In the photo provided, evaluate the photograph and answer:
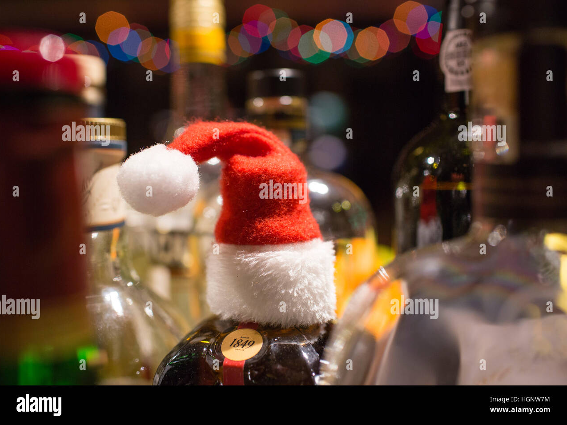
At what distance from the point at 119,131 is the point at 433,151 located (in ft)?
0.98

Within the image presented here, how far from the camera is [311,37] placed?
1208 millimetres

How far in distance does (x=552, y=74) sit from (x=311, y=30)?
1003 mm

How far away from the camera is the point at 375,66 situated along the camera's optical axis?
1.33 metres

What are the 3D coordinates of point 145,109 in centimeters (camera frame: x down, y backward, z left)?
(-28, -129, 37)

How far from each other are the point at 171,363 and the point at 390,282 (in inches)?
6.6

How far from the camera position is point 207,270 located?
1.22ft

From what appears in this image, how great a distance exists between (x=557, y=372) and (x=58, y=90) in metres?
0.32

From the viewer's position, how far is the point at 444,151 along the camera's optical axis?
0.47 meters

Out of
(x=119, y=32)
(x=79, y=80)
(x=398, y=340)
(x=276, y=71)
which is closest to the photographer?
(x=79, y=80)

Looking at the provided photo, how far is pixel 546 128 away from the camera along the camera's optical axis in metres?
0.26

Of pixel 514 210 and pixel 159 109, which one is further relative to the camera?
pixel 159 109

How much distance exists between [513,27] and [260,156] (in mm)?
172

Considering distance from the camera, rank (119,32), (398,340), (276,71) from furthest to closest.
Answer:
(119,32), (276,71), (398,340)

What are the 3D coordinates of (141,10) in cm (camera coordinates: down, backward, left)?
(-45, -105, 31)

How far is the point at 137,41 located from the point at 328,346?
41.7 inches

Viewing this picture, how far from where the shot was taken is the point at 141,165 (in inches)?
10.6

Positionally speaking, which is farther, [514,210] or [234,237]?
[234,237]

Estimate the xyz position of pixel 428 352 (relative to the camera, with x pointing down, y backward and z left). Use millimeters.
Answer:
(89, -302, -92)

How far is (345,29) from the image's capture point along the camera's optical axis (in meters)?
1.21

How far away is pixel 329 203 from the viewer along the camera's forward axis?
0.58 metres

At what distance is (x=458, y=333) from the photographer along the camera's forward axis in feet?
0.99

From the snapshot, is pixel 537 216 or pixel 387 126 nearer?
pixel 537 216
